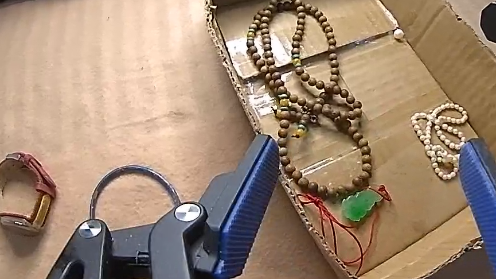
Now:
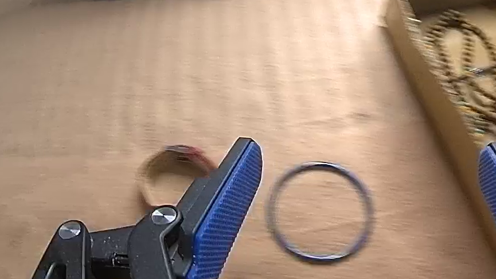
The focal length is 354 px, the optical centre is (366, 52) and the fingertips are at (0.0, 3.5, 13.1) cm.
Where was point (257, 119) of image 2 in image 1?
[84, 124]
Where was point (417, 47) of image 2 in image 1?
[212, 38]
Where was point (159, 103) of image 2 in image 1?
[7, 114]
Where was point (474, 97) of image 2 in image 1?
[302, 88]
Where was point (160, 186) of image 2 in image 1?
[8, 195]
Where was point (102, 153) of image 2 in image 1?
out of view
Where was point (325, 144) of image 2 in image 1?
[140, 147]
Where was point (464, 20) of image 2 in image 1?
[300, 2]
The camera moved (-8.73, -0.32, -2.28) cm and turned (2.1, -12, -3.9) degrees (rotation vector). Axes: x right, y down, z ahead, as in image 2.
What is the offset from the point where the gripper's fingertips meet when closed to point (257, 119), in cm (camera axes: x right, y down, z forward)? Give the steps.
Same point in image 1: (84, 124)
Lens distortion: too large to triangulate
Depth by eye: about 25.9 cm
Right of the camera: about -8.4 cm
Down from the camera: about 5.1 cm
From the fingertips = (right, down, depth) - fingertips = (-8.4, 5.1, 25.9) - (0.0, 3.5, 13.1) = (-8.4, 1.6, 12.8) cm
Between the fingers? no
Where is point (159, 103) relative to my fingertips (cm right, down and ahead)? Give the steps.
Same point in image 1: (7, 114)
Lens distortion: too large to triangulate
Depth by eye: about 25.1 cm
Right of the camera: about -16.9 cm
Down from the camera: about 4.1 cm
From the fingertips = (right, down, depth) - fingertips = (-16.9, 4.1, 25.1) - (0.0, 3.5, 13.1) = (-16.9, 0.6, 12.0) cm
Between the fingers? no
